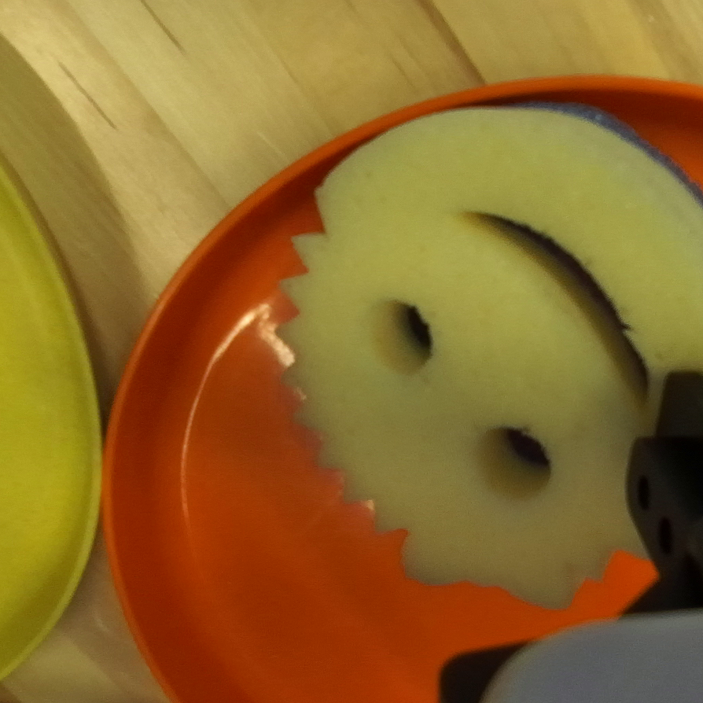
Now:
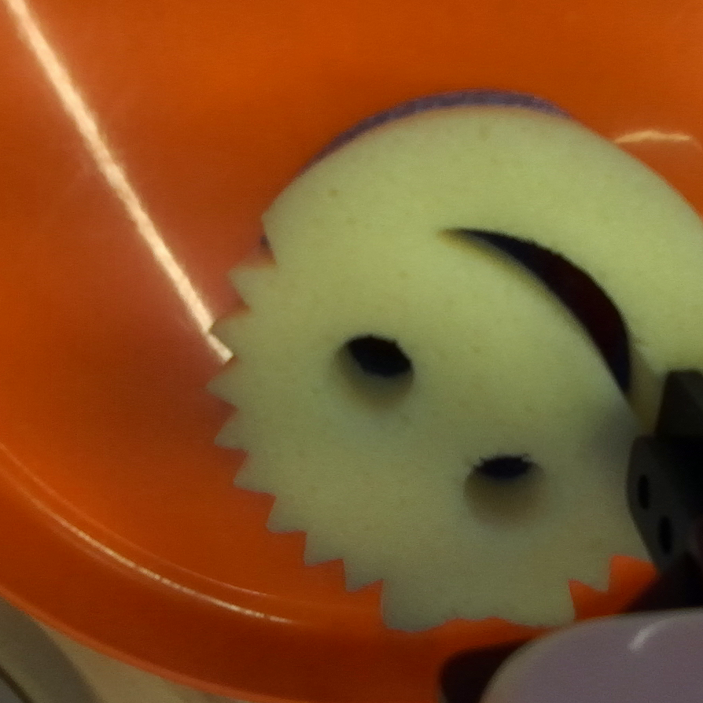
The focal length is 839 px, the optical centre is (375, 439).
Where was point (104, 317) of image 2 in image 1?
[350, 571]
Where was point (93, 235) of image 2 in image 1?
[346, 517]
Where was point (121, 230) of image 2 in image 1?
[367, 513]
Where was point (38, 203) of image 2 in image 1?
[307, 498]
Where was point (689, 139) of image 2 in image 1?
out of view
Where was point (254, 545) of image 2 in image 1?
out of view
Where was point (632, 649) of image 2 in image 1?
on the gripper
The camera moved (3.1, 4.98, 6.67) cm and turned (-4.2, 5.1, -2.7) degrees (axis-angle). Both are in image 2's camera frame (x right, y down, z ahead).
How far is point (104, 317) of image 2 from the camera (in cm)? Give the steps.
Match in image 1: (350, 571)
Lens distortion: small
Corrected for the turn = (350, 571) rotated by (4.2, -5.1, 2.7) degrees = (271, 506)
Disparity in y = 506 - 317 = 189 px
Pixels from centre = 506 - 439 = 67 px
Depth = (focal length * move down - pixels from centre * move ahead) / disparity = (839 * 4.98 - 67 * 6.67) / 189 = (4178.22 - 446.89) / 189 = 3731.33 / 189 = 19.7 cm
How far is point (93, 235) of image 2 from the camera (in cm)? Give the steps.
Match in image 1: (346, 517)
Lens distortion: small
Corrected for the turn = (346, 517) rotated by (4.2, -5.1, 2.7) degrees = (269, 452)
Disparity in y = 452 - 235 = 217 px
Pixels from centre = 452 - 439 = 13 px
Depth = (focal length * move down - pixels from centre * move ahead) / disparity = (839 * 4.98 - 13 * 6.67) / 217 = (4178.22 - 86.71) / 217 = 4091.51 / 217 = 18.9 cm
